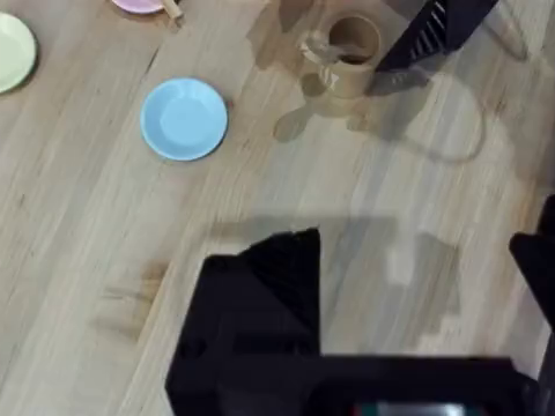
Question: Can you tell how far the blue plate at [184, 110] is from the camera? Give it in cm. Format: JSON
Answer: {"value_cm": 39.8}

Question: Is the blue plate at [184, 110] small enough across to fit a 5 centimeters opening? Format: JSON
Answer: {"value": false}

